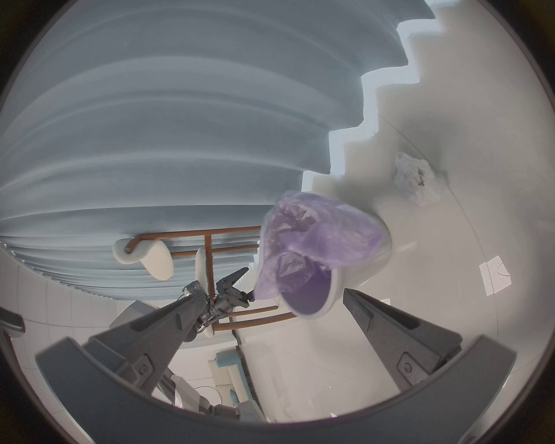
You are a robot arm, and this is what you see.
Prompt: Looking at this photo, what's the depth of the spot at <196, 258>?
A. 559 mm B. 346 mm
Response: A.

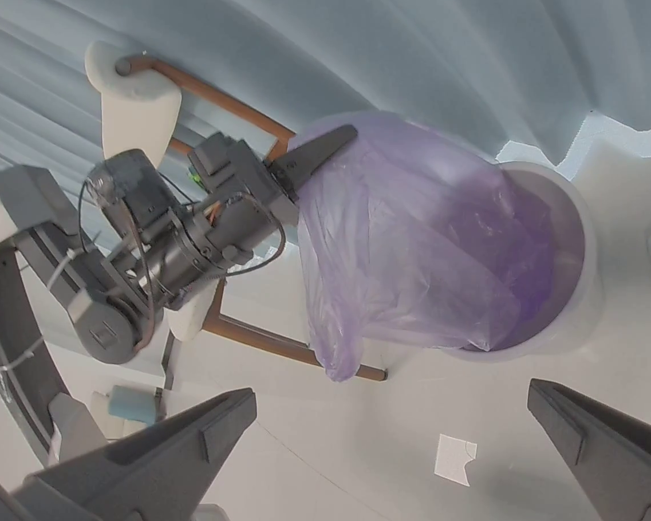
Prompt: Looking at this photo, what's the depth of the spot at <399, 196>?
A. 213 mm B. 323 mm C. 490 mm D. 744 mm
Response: A.

